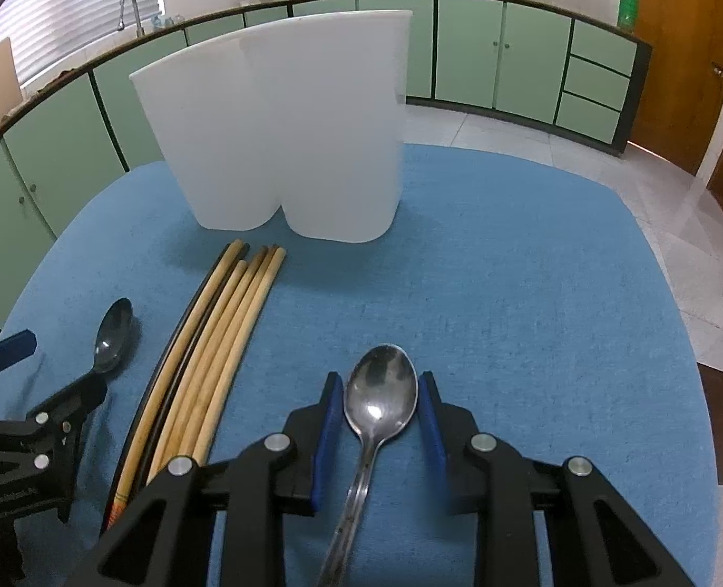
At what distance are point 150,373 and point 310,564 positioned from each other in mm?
125

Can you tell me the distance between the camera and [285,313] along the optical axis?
0.163 m

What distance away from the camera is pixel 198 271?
190mm

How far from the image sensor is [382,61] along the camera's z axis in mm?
106

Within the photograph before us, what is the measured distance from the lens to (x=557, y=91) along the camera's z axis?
1281 mm

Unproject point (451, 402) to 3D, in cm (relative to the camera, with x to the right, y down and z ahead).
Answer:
(3.8, 4.6, 12.7)

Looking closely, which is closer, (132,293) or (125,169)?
(132,293)

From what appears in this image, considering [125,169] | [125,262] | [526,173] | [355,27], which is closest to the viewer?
[355,27]

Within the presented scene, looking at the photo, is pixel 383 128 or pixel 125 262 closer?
pixel 383 128

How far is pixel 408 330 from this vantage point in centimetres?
15.1

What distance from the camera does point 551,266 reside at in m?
0.170

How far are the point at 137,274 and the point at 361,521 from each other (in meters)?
0.215

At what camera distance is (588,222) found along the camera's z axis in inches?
7.76

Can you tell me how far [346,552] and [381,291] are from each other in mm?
123

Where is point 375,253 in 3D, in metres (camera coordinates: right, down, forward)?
(0.008, -0.023, 0.185)

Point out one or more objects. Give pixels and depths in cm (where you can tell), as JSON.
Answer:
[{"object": "chopsticks", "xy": [211, 349], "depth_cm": 14.7}, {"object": "metal spoon", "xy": [379, 391], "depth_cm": 12.2}, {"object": "wooden door", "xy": [695, 65]}, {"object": "holder", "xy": [295, 138], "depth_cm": 14.7}, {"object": "black spoon", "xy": [113, 336], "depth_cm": 12.9}, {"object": "mat", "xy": [511, 275], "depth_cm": 16.8}]

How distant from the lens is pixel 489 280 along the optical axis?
0.167 meters

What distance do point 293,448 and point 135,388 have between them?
12.5 cm
